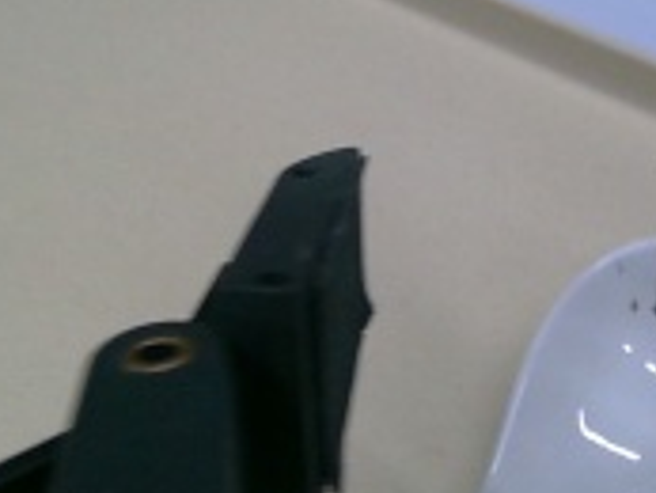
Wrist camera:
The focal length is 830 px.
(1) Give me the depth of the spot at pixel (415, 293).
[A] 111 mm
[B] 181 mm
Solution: B
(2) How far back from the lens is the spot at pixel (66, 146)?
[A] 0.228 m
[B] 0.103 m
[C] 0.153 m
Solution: A
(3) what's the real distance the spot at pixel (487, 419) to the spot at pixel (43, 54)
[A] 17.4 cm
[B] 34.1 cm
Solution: A
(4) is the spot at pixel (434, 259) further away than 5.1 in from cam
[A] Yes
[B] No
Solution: A
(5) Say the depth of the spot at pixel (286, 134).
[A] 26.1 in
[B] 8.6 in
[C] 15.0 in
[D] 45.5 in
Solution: B
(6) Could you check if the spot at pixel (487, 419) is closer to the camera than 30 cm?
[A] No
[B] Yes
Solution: B
